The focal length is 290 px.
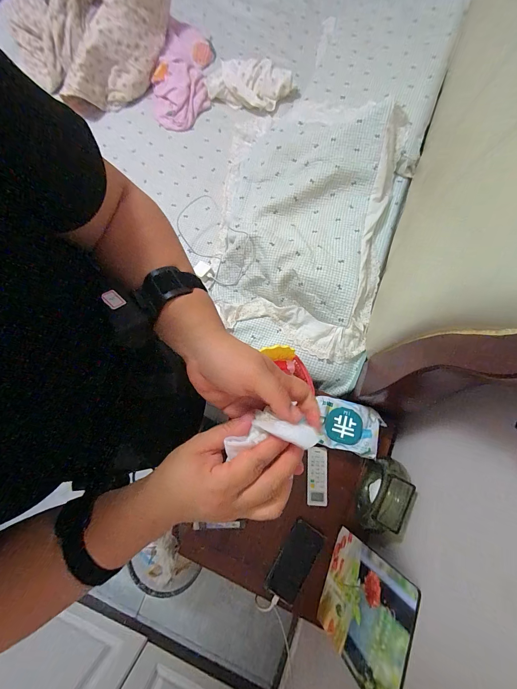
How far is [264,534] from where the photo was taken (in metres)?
0.718

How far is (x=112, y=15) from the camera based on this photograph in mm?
1016

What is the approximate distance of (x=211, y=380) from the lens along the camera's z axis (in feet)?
0.865

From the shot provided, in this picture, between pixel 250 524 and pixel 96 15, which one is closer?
pixel 250 524

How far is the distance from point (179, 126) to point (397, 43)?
83.0 cm

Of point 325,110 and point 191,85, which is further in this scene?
point 191,85

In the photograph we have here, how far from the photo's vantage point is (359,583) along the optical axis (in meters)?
0.593

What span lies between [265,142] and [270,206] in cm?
28.7

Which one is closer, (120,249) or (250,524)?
(120,249)

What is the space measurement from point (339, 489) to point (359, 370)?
0.312 m

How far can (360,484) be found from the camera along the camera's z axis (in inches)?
27.94

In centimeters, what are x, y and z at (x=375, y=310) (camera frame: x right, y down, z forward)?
(33.0, -9.5, 80.7)

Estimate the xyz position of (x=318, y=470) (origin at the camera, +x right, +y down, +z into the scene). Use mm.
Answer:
(153, 319, 730)

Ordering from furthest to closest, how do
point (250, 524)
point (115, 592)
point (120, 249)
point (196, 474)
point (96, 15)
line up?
point (115, 592) > point (96, 15) > point (250, 524) > point (120, 249) > point (196, 474)

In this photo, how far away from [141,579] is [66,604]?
852mm

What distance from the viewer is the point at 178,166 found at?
110.1 cm

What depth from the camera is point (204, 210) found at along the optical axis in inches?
39.95

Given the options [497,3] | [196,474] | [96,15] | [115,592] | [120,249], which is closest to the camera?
[196,474]

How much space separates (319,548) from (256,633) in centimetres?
84.4

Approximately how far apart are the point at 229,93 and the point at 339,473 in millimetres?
1401

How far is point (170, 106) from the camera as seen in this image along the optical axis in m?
1.123

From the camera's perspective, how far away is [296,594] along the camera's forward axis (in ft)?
2.205

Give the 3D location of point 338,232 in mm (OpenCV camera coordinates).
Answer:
(234, -327, 839)
